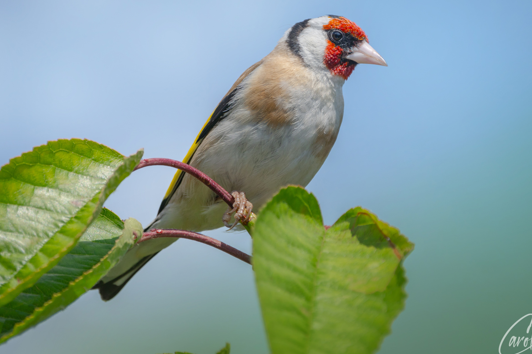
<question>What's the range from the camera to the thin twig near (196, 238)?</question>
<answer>14.8 cm</answer>
